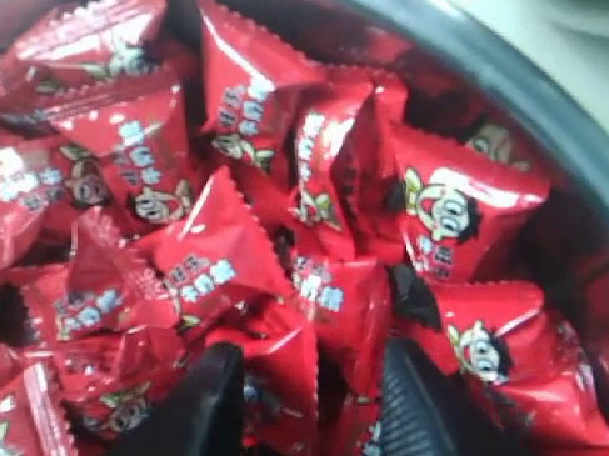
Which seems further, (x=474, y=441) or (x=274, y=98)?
(x=274, y=98)

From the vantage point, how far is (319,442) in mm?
125

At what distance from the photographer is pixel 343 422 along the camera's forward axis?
12.6 cm

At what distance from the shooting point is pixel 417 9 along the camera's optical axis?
10.2 cm

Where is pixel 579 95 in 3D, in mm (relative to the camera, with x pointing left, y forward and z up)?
(-58, 130, 28)

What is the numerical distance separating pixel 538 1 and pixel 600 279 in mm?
51

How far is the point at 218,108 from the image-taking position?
5.00 inches

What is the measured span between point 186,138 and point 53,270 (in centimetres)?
4.3

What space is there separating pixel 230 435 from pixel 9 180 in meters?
0.08

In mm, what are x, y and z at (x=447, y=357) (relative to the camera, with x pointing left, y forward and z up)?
(-30, 129, -27)

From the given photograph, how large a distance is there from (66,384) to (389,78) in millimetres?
94

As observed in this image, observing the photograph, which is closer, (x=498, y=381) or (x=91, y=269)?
(x=498, y=381)

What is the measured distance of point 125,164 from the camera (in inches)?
5.18

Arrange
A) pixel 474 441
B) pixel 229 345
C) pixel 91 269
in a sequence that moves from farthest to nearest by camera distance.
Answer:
pixel 91 269, pixel 229 345, pixel 474 441

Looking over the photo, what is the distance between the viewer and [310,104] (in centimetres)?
12.4

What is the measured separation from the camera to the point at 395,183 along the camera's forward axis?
12.9 cm

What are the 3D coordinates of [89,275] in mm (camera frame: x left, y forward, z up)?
(47, 137, -10)

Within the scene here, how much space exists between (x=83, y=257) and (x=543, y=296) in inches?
3.75

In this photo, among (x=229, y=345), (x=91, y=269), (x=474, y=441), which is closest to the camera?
(x=474, y=441)

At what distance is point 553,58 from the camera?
131 mm

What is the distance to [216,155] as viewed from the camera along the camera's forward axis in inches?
5.44

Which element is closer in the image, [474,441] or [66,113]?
[474,441]

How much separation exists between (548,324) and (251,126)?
0.228ft
